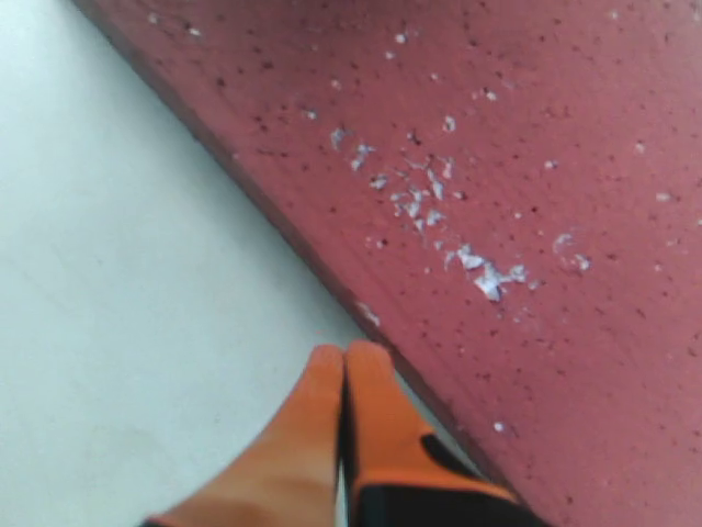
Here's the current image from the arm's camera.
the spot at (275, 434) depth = 8.0 cm.
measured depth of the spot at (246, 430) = 16.7 cm.
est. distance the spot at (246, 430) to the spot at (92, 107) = 10.6 cm.
